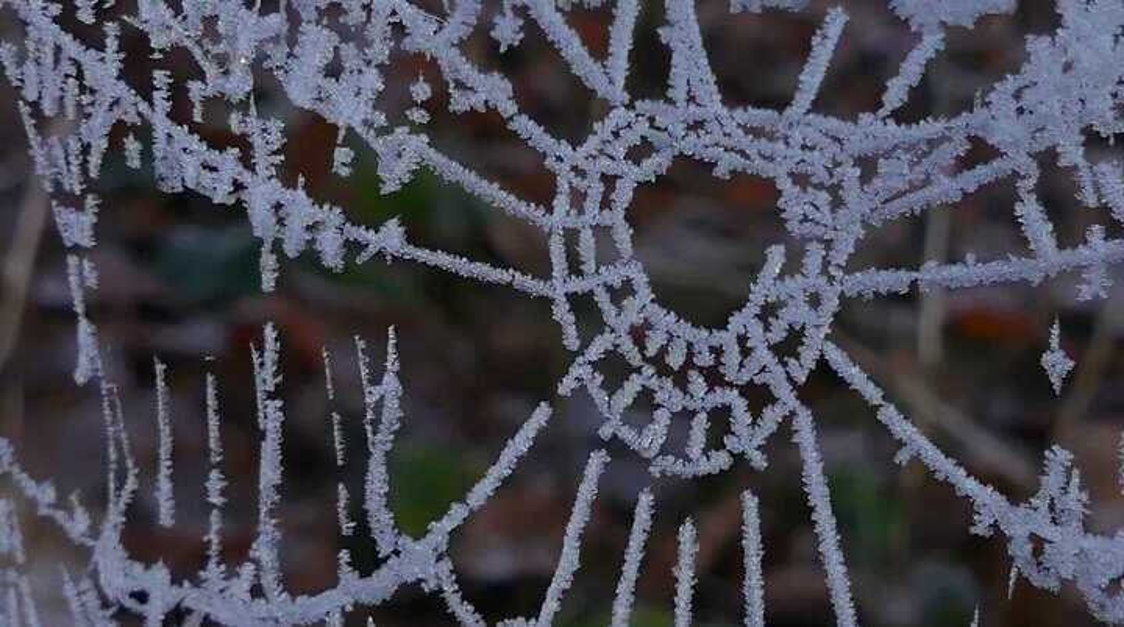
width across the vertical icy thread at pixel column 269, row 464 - 0.2 cm
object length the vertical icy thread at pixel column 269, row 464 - 2.9 cm
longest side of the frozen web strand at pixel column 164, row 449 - 1.8 cm
